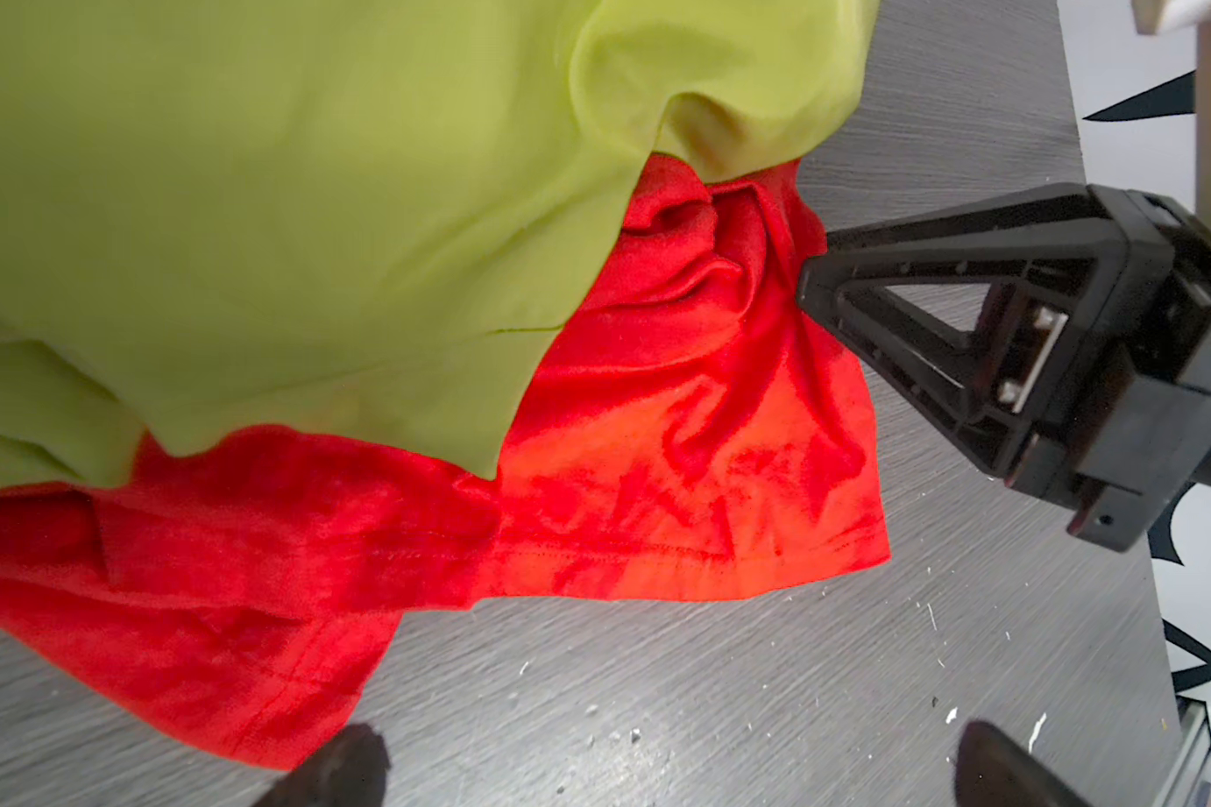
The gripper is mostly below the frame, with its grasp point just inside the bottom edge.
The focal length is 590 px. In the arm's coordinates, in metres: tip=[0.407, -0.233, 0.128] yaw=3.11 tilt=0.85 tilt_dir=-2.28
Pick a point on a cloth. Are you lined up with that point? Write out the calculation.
Cloth: pixel (210, 180)
Going straight down, the gripper lands at: (445, 652)
Offset right in the image ≈ -0.065 m
Offset up in the image ≈ 0.082 m
Image right, in the arm's axes = (cos(yaw), sin(yaw)) = (cos(3.11), sin(3.11)) = (-1.000, 0.032)
Image up, in the arm's axes = (-sin(yaw), cos(yaw)) = (-0.032, -1.000)
Move = offset right · image right + offset up · image up = -0.065 · (-1.000, 0.032) + 0.082 · (-0.032, -1.000) = (0.062, -0.084) m
Goal = tip + move = (0.407, -0.233) + (0.062, -0.084) = (0.469, -0.317) m
Length of the move = √(0.062² + (-0.084)²) = 0.104 m
Lined up (within 0.02 m)? 0.104 ≥ 0.02, so no
